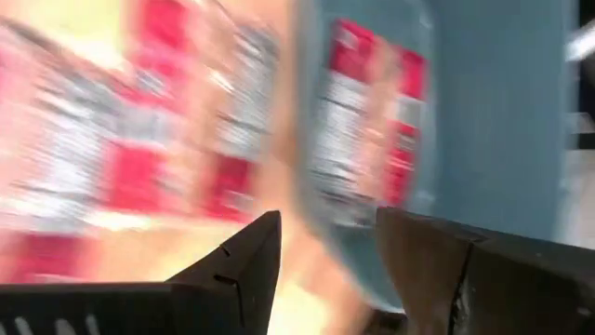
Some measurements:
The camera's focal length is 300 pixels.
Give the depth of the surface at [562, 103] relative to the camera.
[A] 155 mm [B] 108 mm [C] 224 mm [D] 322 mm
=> C
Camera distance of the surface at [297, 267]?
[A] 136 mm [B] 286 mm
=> B
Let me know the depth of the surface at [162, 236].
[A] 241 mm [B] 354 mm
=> A
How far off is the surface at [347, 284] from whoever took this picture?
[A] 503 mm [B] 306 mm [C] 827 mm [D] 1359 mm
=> B
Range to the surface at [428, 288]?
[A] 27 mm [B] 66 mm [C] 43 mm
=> B
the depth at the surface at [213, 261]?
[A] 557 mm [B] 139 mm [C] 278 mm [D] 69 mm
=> D
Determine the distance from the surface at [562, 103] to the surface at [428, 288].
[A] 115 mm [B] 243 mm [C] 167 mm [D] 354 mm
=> B
